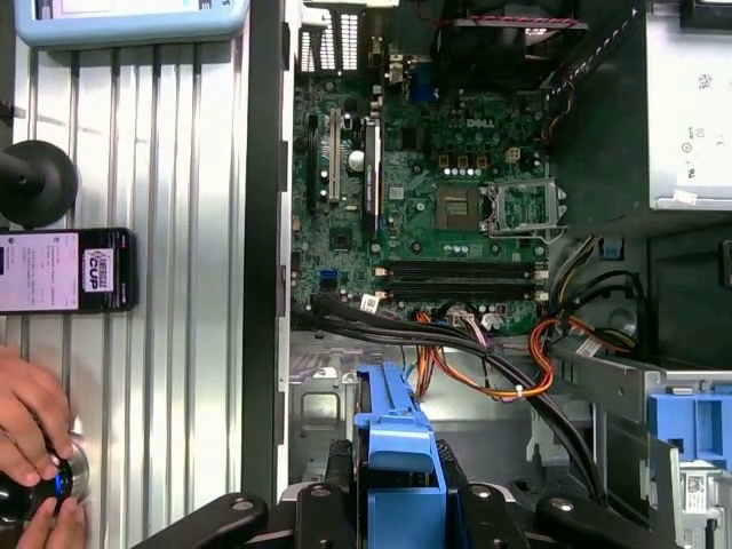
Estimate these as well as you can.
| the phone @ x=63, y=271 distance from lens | 16.6 inches |
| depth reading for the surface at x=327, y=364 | 13.8 inches |
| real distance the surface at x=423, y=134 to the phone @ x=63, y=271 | 14.4 inches |
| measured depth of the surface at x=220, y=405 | 17.1 inches |
